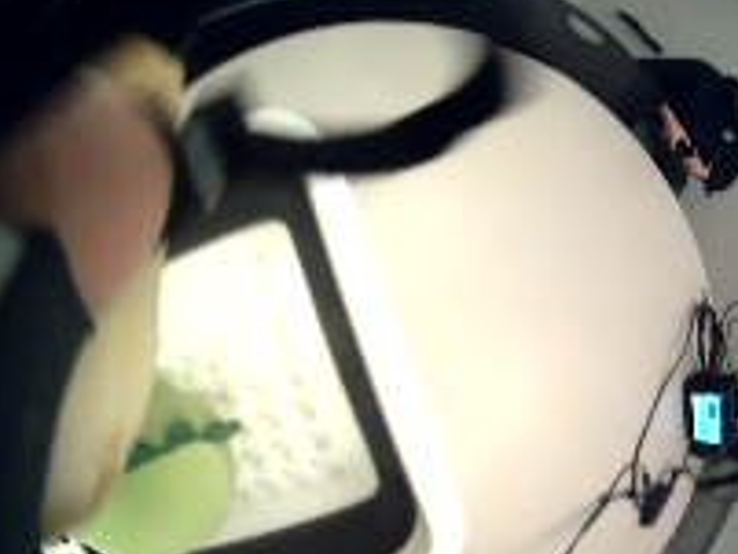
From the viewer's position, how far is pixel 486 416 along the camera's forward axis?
0.799ft

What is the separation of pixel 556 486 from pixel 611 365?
15.6 cm

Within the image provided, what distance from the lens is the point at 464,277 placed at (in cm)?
27.0

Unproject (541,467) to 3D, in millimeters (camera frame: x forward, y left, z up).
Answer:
(236, -183, -195)

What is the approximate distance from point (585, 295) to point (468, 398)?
182 mm

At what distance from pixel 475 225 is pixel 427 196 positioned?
54 millimetres

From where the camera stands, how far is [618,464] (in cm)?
24.1

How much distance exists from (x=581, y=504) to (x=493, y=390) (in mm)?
222

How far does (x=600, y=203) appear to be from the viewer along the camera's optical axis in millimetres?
308

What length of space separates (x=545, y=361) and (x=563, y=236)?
14.1cm

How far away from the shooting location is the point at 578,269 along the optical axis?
283 mm

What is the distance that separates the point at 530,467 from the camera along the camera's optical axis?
9.26 inches

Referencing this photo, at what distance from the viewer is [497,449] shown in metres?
0.24

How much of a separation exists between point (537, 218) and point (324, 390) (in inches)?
10.86

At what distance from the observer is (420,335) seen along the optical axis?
256 mm

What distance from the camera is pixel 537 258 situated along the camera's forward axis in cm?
28.1

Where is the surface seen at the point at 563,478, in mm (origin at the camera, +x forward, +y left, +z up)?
(233, -218, -217)

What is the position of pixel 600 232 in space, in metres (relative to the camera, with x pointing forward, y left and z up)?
(0.298, -0.280, 0.067)

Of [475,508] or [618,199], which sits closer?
[475,508]
